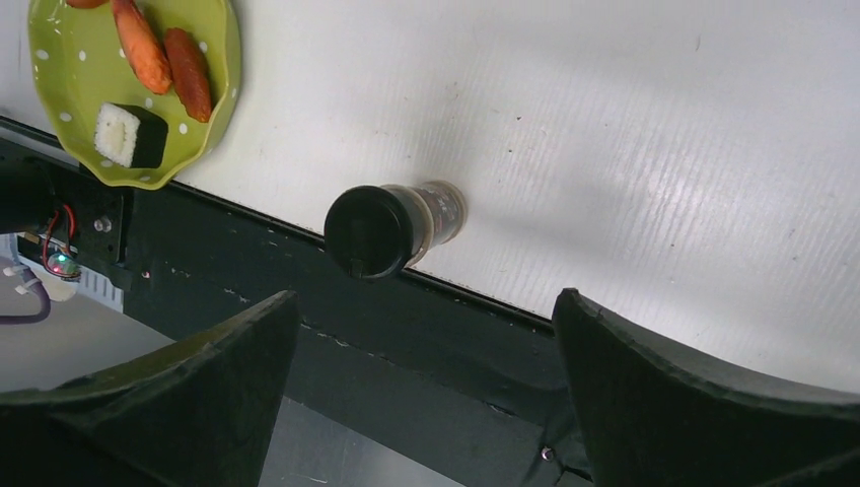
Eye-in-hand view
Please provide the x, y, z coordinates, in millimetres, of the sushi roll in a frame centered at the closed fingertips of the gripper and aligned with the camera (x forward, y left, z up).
[161, 214, 104]
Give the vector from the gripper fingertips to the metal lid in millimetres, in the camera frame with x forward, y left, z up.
[33, 25, 28]
